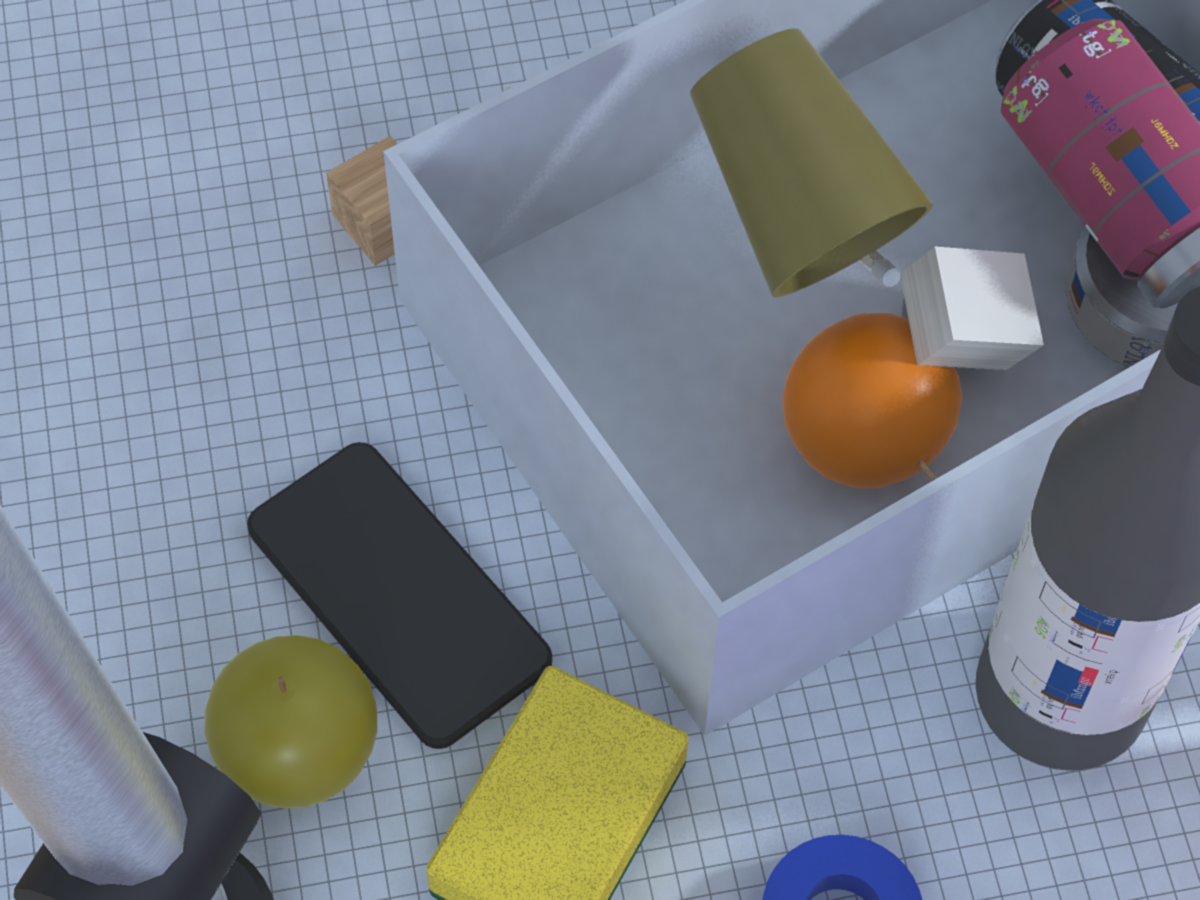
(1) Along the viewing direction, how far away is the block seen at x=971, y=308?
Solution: ~106.5 centimeters
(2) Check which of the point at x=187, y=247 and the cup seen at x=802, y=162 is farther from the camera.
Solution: the point at x=187, y=247
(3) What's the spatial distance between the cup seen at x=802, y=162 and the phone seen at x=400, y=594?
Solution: ~25.8 centimeters
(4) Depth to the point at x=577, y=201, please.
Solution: ~119.4 centimeters
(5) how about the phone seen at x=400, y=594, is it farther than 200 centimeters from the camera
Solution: no
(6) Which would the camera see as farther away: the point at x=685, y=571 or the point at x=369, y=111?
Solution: the point at x=369, y=111
